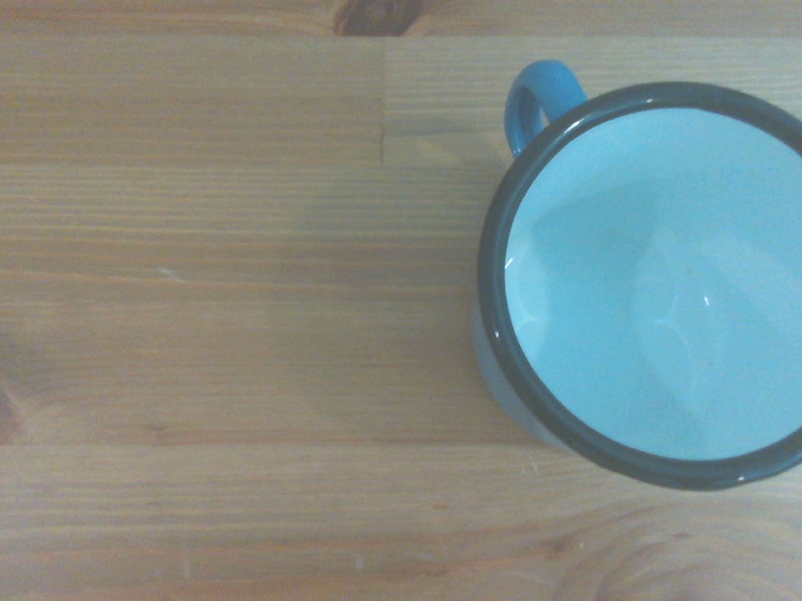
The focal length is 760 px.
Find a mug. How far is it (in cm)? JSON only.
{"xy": [647, 281], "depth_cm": 23.9}
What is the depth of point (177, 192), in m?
0.253
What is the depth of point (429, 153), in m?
0.255
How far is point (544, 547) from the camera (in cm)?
23.2
